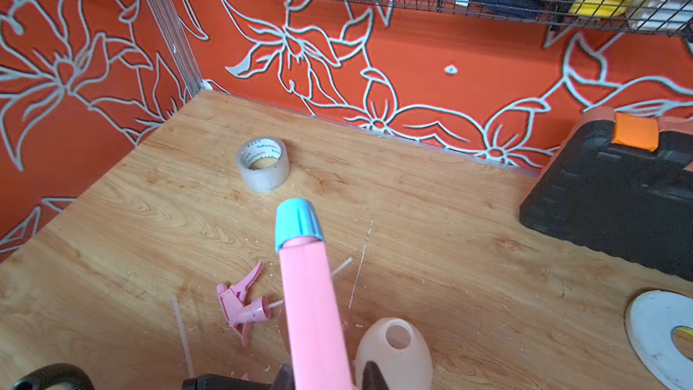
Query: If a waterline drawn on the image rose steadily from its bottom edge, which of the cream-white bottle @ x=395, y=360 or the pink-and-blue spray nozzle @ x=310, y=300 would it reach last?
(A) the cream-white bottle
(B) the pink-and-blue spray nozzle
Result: (B) the pink-and-blue spray nozzle
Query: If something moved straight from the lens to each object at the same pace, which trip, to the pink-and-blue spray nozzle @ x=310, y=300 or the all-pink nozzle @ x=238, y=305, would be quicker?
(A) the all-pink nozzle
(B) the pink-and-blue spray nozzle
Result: (B) the pink-and-blue spray nozzle
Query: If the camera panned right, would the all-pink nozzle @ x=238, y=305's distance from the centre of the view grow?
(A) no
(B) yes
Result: (B) yes
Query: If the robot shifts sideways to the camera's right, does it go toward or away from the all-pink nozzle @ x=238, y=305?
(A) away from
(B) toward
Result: (A) away from
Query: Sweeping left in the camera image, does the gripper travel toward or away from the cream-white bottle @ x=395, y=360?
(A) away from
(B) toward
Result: (A) away from
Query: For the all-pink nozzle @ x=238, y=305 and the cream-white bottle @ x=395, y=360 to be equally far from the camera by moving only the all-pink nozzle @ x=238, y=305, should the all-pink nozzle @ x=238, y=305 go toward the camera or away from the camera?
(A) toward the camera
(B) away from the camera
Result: (A) toward the camera
